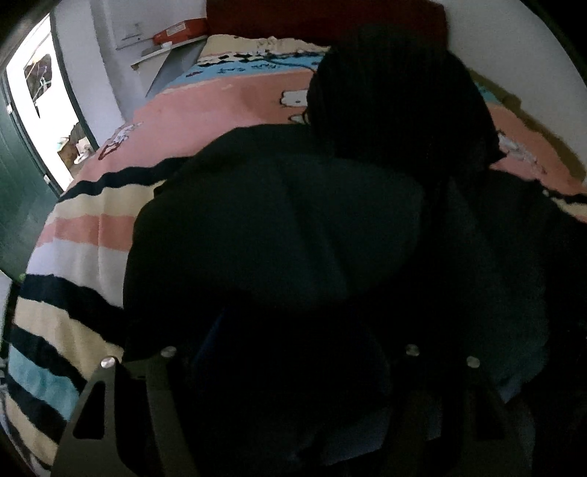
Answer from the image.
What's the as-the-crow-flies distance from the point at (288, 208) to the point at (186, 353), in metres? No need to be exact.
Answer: As the crow flies, the point at (288, 208) to the point at (186, 353) is 0.08 metres.
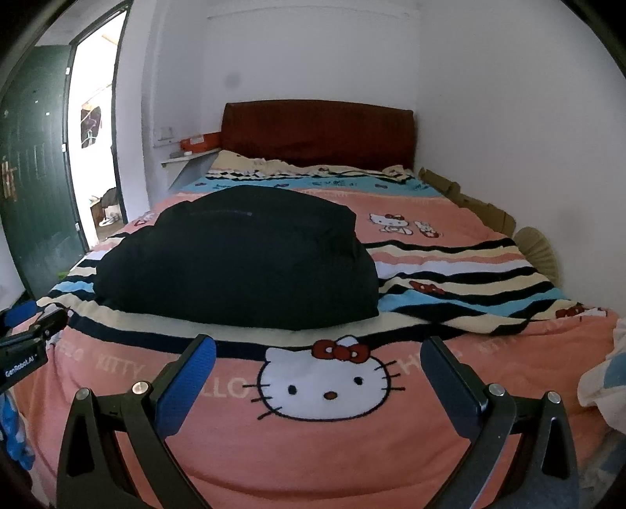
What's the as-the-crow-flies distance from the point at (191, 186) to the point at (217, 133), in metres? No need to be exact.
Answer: As the crow flies, the point at (191, 186) to the point at (217, 133) is 0.61 metres.
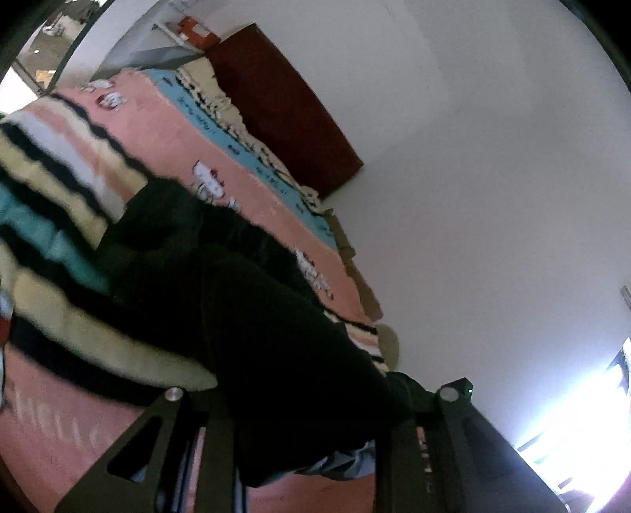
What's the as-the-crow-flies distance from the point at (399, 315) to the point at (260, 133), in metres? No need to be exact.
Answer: As the crow flies, the point at (399, 315) to the point at (260, 133) is 1.40 metres.
